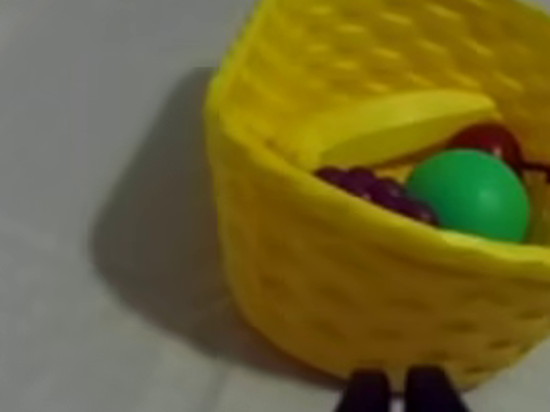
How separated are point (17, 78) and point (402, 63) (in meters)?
0.231

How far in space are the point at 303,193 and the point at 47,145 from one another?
20.8 cm

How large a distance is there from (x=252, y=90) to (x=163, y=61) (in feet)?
0.491

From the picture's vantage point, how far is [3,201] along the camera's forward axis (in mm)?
375

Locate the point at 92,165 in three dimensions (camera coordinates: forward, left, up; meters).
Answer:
(0.400, 0.095, 0.021)

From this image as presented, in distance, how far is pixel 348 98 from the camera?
444mm

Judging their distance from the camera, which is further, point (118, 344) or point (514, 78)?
point (514, 78)

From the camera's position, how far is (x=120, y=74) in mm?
468

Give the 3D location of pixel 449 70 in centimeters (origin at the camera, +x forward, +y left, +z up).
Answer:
(43.9, -9.9, 7.8)

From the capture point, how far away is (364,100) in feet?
1.455

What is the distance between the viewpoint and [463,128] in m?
0.436

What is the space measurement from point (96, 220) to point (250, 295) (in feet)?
0.331

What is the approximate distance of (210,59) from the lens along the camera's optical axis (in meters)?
0.486

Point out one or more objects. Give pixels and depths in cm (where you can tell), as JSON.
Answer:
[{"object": "green pear", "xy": [469, 193], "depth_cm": 34.5}, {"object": "basket", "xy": [386, 287], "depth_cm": 26.3}, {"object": "small red fruit", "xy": [496, 143]}, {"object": "banana", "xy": [386, 128], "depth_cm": 42.9}]

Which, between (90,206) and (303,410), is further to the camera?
(90,206)

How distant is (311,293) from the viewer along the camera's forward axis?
282 millimetres

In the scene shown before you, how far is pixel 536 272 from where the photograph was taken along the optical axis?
0.244 meters
